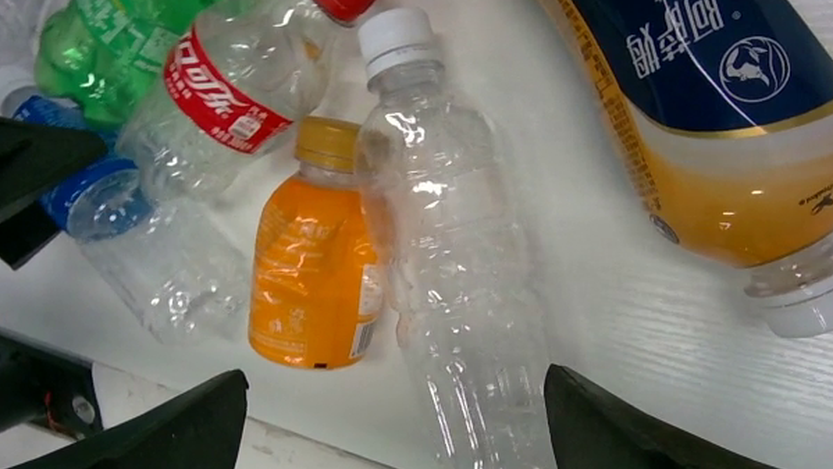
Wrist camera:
which way does the green bottle seen at (x=107, y=43) need to move to get to the blue label seen at (x=709, y=50)? left or right?
right
Destination is the blue label seen at (x=709, y=50). Moving the green bottle seen at (x=107, y=43) there: closer to the camera or farther from the camera?
closer
